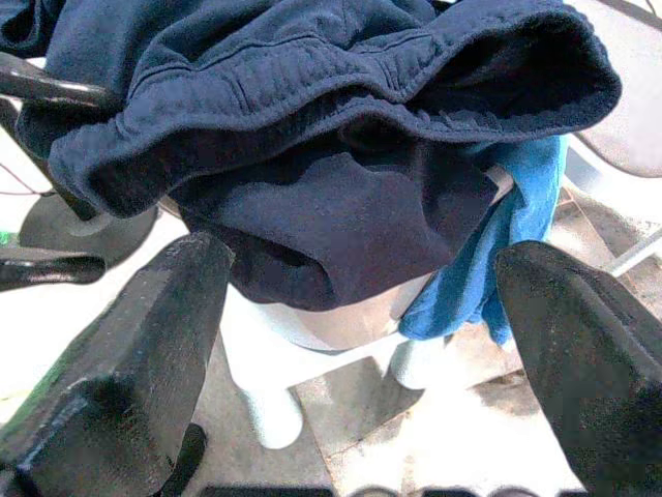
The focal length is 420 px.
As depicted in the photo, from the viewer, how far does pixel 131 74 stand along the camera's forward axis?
0.176m

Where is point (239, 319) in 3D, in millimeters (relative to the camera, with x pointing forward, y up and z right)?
(509, -90, -110)

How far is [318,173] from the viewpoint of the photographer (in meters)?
0.170

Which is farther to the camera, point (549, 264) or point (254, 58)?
point (254, 58)

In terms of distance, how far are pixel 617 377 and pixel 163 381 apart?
70 millimetres

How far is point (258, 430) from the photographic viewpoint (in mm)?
663

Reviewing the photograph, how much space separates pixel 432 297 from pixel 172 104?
0.285 m

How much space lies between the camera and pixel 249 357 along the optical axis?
483 mm

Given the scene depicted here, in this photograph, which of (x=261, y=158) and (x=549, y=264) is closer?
(x=549, y=264)

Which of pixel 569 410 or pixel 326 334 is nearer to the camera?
pixel 569 410

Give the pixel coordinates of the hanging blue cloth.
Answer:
[498, 249]

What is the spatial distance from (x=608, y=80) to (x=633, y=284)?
0.824 m

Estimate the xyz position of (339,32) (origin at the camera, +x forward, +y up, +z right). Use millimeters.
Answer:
(182, 92, 4)

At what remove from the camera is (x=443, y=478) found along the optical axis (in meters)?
0.654

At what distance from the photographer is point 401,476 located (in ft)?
2.160

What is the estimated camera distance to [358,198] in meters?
0.170

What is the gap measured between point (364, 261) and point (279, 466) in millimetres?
610

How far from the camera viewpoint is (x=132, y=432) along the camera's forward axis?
6.2 cm
